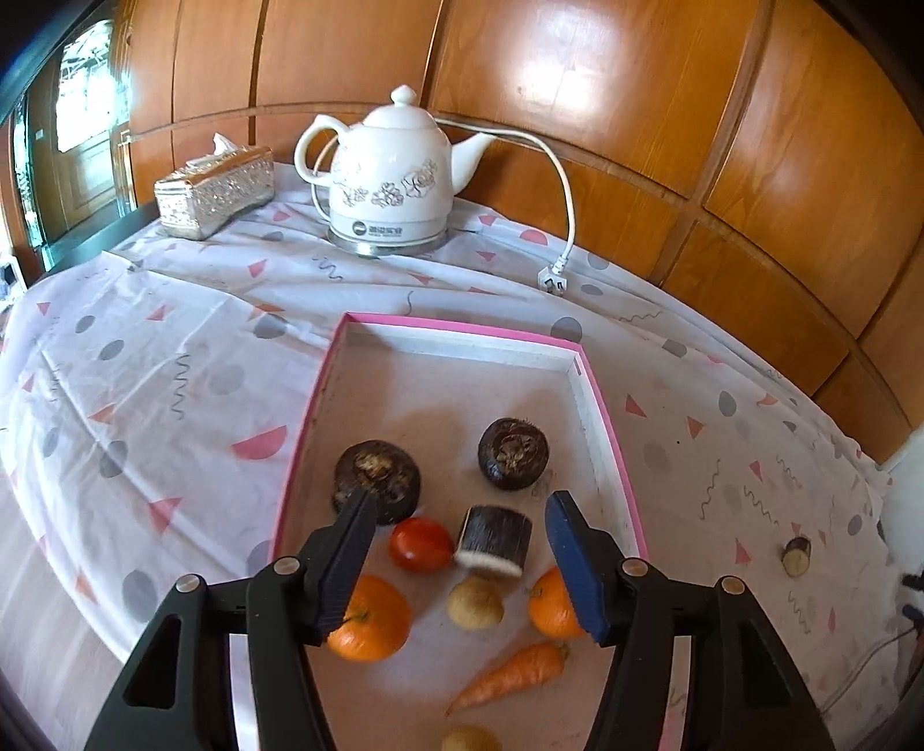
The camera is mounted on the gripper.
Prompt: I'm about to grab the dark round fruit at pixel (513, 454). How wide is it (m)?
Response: 0.042 m

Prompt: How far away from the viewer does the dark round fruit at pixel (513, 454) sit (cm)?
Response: 20.0 cm

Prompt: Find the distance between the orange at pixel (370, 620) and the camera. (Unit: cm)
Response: 12.0 cm

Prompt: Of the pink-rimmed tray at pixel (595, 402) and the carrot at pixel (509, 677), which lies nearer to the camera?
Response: the carrot

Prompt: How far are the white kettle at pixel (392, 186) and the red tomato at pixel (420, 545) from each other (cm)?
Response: 33.1 cm

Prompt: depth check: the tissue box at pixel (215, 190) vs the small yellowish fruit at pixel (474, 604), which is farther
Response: the tissue box

